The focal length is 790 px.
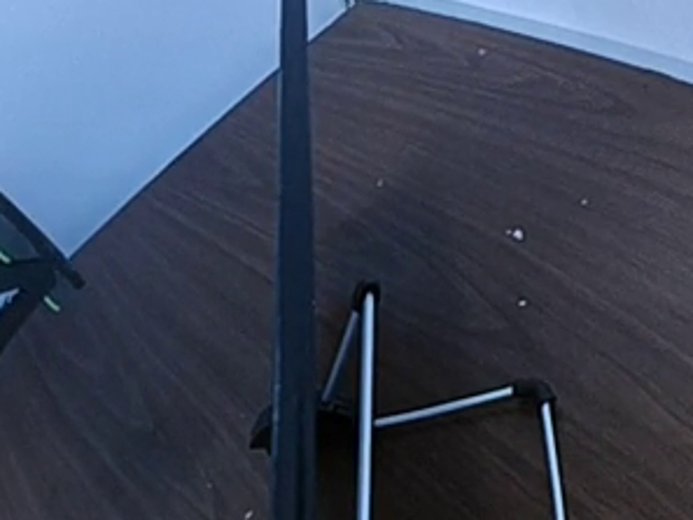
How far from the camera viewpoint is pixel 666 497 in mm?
344

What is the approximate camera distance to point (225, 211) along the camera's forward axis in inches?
25.23

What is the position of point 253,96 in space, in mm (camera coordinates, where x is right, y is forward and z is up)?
(-88, 748, 157)

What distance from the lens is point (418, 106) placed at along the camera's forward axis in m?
0.626

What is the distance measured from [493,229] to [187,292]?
23.7 cm

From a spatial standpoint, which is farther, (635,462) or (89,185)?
(89,185)

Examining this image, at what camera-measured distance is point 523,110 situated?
56.9cm

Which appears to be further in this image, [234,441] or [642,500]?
[234,441]

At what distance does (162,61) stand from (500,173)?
38.6 cm

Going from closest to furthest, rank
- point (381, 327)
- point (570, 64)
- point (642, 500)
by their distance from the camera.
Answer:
point (642, 500)
point (381, 327)
point (570, 64)

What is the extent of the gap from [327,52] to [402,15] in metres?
0.080

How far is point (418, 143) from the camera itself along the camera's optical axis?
23.39 inches

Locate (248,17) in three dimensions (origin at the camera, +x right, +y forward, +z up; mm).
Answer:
(-98, 797, 254)

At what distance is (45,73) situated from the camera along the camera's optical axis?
0.686 meters

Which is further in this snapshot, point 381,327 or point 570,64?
point 570,64

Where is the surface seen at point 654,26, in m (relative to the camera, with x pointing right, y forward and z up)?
(0.228, 0.541, 0.174)

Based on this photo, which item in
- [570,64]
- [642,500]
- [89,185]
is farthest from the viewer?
[89,185]

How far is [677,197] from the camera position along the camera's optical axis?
0.459m

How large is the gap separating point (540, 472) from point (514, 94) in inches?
12.23

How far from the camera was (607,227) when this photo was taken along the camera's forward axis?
0.467m

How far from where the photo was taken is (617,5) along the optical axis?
559mm

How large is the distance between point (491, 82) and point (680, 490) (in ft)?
1.195

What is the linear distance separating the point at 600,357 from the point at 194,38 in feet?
1.754
